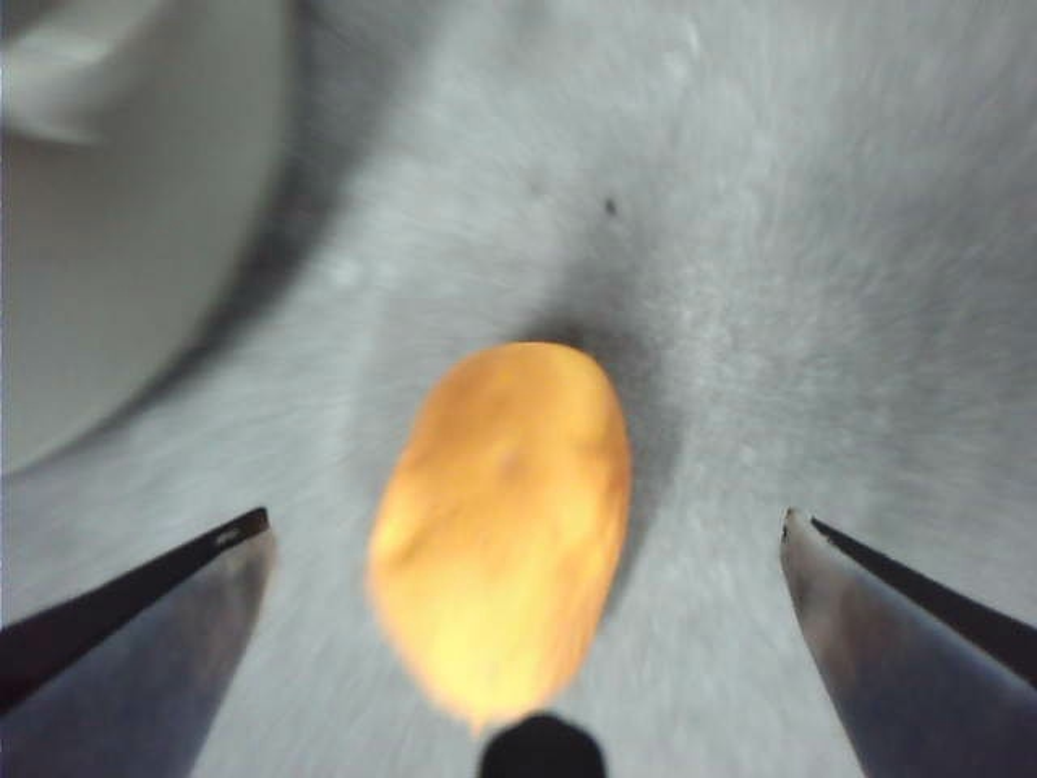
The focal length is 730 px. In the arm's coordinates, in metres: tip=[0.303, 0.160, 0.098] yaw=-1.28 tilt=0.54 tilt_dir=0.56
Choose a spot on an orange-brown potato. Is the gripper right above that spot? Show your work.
Orange-brown potato: at (498, 534)
Going straight down, the gripper lands at: (547, 523)
Gap right in the image ≈ -0.011 m
Gap up in the image ≈ -0.003 m
Image right, in the arm's axes = (cos(yaw), sin(yaw)) = (cos(-1.28), sin(-1.28)) = (0.287, -0.958)
Image up, in the arm's axes = (-sin(yaw), cos(yaw)) = (0.958, 0.287)
Move = gap right × image right + gap up × image up = -0.011 × (0.287, -0.958) + (-0.003) × (0.958, 0.287) = (-0.006, 0.010) m
Target = tip + move = (0.303, 0.160) + (-0.006, 0.010) = (0.297, 0.170) m
Distance to move = √((-0.006)² + 0.010²) = 0.012 m
Lined up (within 0.02 m)? 0.012 < 0.02, so yes
